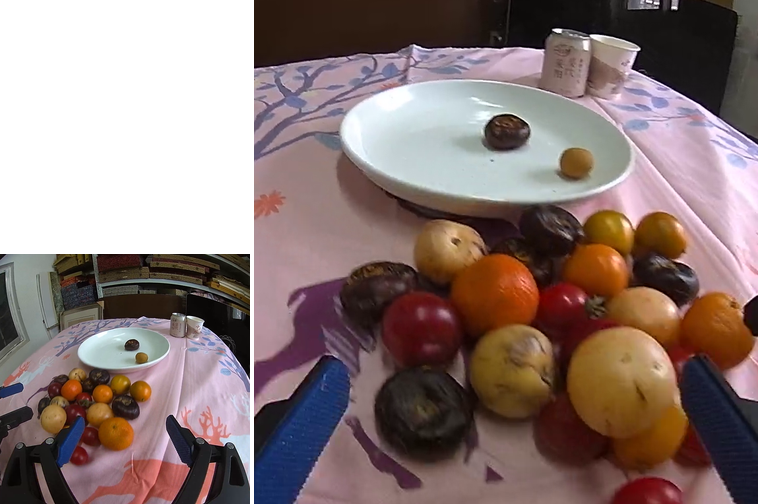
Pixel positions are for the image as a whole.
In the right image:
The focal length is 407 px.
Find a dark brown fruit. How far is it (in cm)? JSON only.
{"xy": [507, 133], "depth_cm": 35.5}
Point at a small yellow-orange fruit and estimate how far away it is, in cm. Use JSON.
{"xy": [576, 163], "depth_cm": 32.7}
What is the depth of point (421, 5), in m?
1.040
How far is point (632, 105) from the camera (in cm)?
53.4
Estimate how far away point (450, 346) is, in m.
0.180
